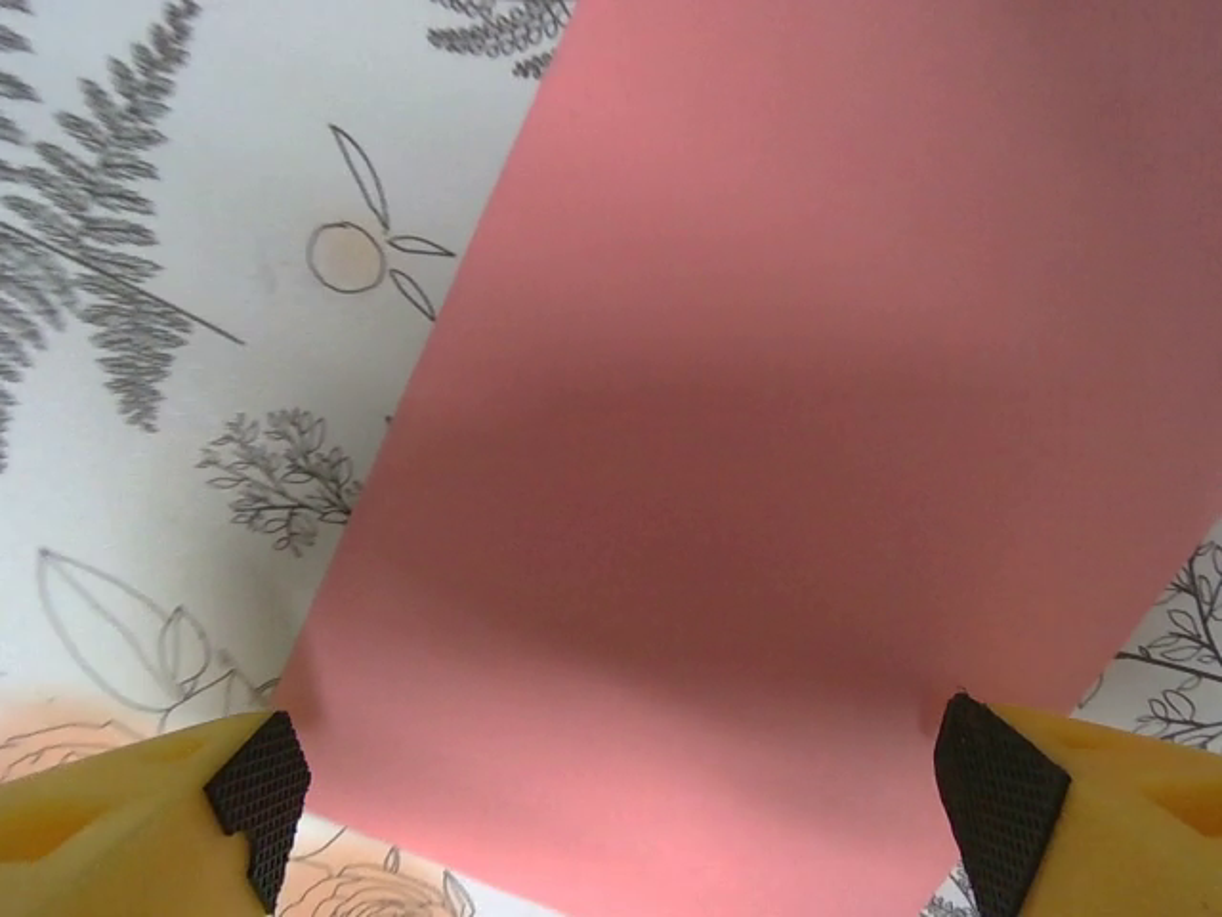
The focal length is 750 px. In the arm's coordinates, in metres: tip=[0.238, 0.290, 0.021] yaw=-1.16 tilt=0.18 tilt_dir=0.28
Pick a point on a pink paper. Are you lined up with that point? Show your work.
Pink paper: pixel (808, 425)
Going straight down, the gripper lands at: (623, 701)
Gap right in the picture ≈ 0.023 m
Gap up in the picture ≈ 0.039 m
Picture right, in the arm's axes = (cos(yaw), sin(yaw)) = (cos(-1.16), sin(-1.16)) = (0.399, -0.917)
Picture up, in the arm's axes = (-sin(yaw), cos(yaw)) = (0.917, 0.399)
Move = gap right × picture right + gap up × picture up = 0.023 × (0.399, -0.917) + 0.039 × (0.917, 0.399) = (0.045, -0.006) m
New position = tip + move = (0.238, 0.290) + (0.045, -0.006) = (0.283, 0.284) m
Distance to move = √(0.045² + (-0.006)²) = 0.045 m
Lined up (within 0.02 m)? 0.045 ≥ 0.02, so no
